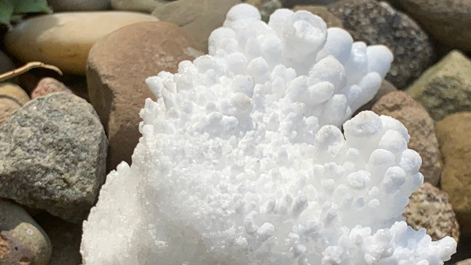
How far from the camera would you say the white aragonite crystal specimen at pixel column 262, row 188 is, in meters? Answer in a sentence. Along the camera's viewing axis, the white aragonite crystal specimen at pixel column 262, row 188 is 0.171m out.
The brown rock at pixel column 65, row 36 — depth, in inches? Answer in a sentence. From where the picture was taken, the brown rock at pixel column 65, row 36 is about 9.0in away.
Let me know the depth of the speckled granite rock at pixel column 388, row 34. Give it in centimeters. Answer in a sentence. Seen from the camera, the speckled granite rock at pixel column 388, row 34 lies at a depth of 26.0cm.
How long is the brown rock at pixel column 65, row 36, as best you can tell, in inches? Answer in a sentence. In real life, the brown rock at pixel column 65, row 36 is about 2.0in long.
